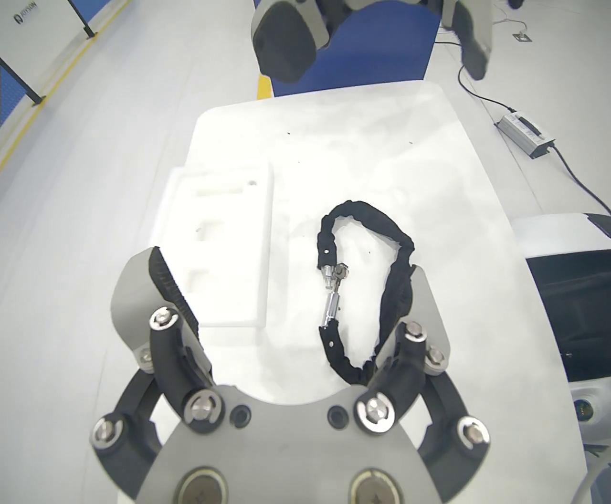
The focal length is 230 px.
Of the surface at x=47, y=168 and the surface at x=273, y=66, the lower depth value goes to the surface at x=273, y=66.
Given the surface at x=521, y=38 and the surface at x=273, y=109, the farther one from the lens is the surface at x=521, y=38.
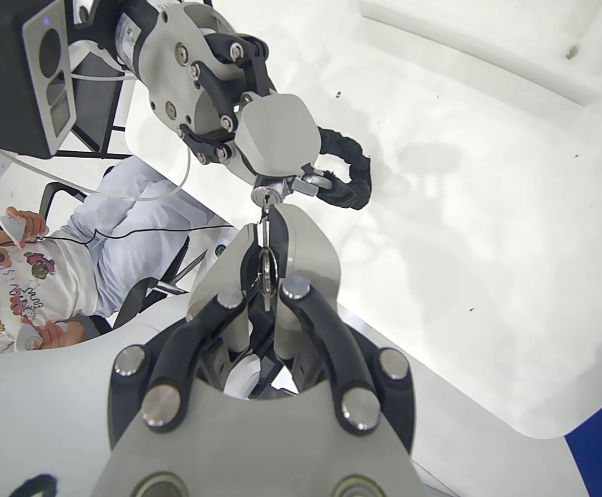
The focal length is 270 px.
Of the surface at x=526, y=63 and the surface at x=499, y=312, the lower depth value goes to the surface at x=526, y=63.
Given the surface at x=388, y=302 and the surface at x=67, y=386, the farther one from the lens is the surface at x=388, y=302.
